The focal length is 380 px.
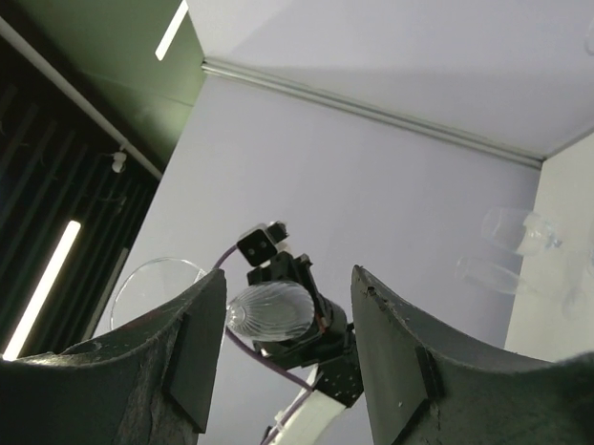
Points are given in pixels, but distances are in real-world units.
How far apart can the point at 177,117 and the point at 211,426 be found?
188.3cm

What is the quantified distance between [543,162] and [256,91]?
2.520 feet

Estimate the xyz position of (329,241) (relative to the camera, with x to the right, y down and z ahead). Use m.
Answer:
(0.083, 0.047, 0.949)

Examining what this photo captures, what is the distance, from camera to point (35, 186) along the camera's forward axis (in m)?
2.000

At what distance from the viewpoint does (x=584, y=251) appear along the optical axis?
67.0cm

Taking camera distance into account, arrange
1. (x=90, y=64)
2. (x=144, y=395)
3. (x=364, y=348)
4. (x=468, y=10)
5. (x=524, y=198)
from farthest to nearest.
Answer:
(x=90, y=64) > (x=524, y=198) > (x=468, y=10) > (x=364, y=348) > (x=144, y=395)

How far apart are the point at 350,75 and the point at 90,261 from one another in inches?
94.30

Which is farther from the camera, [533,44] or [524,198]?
[524,198]

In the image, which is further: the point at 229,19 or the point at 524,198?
the point at 524,198

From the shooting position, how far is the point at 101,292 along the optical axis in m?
2.807

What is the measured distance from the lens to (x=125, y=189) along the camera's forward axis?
2.760 meters

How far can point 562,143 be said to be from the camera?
0.874 m

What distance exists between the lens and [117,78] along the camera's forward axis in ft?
6.456

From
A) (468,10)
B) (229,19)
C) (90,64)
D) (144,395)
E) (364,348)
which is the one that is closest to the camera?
(144,395)

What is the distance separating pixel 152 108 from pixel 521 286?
2161 millimetres

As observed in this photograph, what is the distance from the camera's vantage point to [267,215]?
0.967 metres

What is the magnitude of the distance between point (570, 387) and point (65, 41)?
2.192 metres

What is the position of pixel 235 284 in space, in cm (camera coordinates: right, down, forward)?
(-15.3, 15.3, 93.0)

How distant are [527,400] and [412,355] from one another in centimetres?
3.1

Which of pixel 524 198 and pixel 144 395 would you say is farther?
pixel 524 198

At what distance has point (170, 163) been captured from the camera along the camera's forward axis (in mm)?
1006

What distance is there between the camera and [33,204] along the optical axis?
1986 mm

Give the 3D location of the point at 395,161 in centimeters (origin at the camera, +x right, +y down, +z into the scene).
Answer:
(26.1, -16.0, 98.9)
